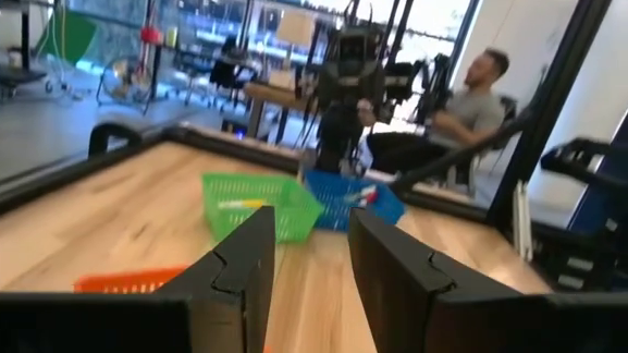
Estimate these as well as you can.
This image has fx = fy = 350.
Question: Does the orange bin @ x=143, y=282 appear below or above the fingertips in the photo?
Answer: below

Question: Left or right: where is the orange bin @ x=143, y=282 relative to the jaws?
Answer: left

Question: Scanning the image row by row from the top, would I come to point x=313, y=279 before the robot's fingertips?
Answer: no

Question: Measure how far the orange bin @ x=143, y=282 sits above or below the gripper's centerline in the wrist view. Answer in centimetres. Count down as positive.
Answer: 13.0

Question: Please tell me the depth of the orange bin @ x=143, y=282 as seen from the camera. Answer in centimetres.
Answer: 28.0

